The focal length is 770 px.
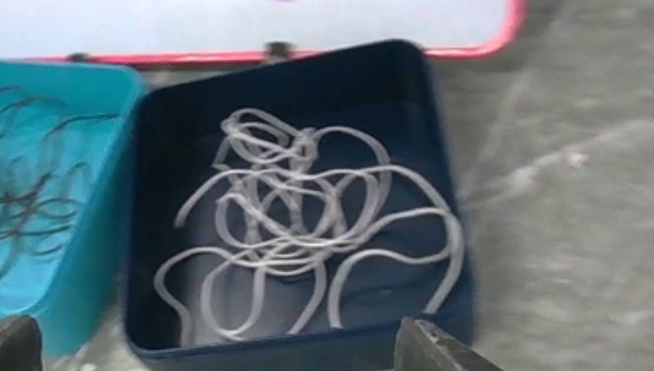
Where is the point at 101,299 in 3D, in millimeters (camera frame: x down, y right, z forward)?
(70, -140, 460)

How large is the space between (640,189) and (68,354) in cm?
34.9

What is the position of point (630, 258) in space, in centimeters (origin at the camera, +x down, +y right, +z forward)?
(4.1, 16.2, 43.1)

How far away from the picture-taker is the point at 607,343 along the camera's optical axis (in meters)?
0.406

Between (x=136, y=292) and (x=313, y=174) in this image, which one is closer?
(x=136, y=292)

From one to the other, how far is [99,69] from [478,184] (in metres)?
0.255

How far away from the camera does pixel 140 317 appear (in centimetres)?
41.3

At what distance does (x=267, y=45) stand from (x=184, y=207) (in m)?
0.123

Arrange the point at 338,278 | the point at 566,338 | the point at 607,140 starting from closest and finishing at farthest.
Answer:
1. the point at 566,338
2. the point at 338,278
3. the point at 607,140

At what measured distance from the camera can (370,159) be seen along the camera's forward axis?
490 mm

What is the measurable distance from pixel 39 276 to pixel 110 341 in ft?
0.244

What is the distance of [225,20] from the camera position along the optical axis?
52.1 cm

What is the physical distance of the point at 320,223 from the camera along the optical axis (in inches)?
18.29

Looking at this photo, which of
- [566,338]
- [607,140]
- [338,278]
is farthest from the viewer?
[607,140]

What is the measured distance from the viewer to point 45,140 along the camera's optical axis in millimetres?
550

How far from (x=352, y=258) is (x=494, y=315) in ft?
0.270

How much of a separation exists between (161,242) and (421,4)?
21.7 cm

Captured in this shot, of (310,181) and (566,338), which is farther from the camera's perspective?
(310,181)

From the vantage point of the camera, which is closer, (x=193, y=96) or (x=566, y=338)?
(x=566, y=338)

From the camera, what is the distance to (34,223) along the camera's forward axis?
509mm

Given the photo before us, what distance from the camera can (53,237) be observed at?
0.500 meters

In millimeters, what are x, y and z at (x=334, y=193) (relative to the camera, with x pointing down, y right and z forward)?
(5, 4, 473)

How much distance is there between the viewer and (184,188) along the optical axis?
0.503 m
